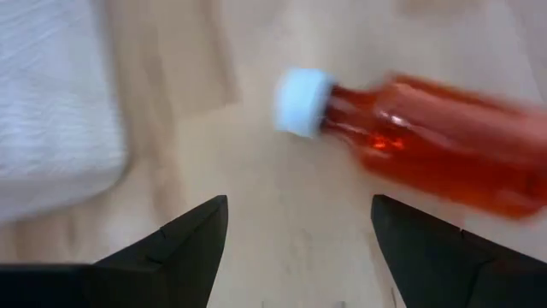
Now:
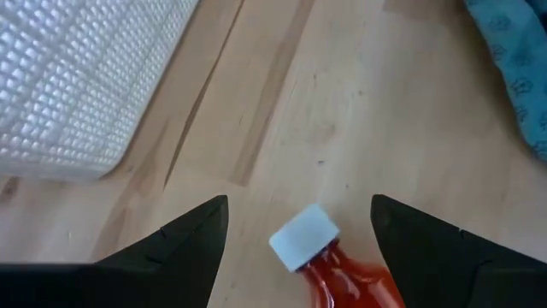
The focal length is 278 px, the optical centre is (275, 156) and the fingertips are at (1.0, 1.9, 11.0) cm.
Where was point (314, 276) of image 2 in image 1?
[337, 130]
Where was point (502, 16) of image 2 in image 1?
out of view
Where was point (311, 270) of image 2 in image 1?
[330, 125]
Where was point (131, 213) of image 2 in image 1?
[165, 187]
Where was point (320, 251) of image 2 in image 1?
[329, 105]
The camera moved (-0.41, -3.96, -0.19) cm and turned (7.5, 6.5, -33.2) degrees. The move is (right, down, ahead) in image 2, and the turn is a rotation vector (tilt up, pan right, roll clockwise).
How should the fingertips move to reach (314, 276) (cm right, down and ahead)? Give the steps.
In image 1: (337, 130)
Lens distortion: small
Without the rotation = (337, 130) rotated by (-7.5, -6.5, 33.2) degrees = (300, 193)
Parallax in y = 193 - 276 = -83 px
Pixels from centre = 193 - 156 = 37 px
Depth = (focal length * move down - pixels from centre * move ahead) / parallax = (278 * (-3.96) - 37 * (-0.19)) / (-83) = (-1100.88 - (-7.03)) / (-83) = -1093.85 / (-83) = 13.2 cm
Right of the camera = (x - centre x) * depth / focal length = (314 - 275) * 13.2 / 278 = 1.9 cm
Down from the camera = (y - centre y) * depth / focal length = (276 - 156) * 13.2 / 278 = 5.7 cm
From the fingertips = (right, down, depth) - fingertips = (1.9, 5.7, 13.2) - (1.0, 1.9, 11.0) = (0.9, 3.8, 2.2) cm
Between the fingers? no
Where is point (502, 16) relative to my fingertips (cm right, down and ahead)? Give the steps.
In image 1: out of view, so can't triangulate
Estimated depth ≈ 15.0 cm
Right of the camera ≈ 12.4 cm
Down from the camera ≈ -7.7 cm
From the fingertips = (right, down, depth) - fingertips = (12.4, -7.7, 15.0) - (1.0, 1.9, 11.0) = (11.4, -9.6, 4.0) cm
Between the fingers? no
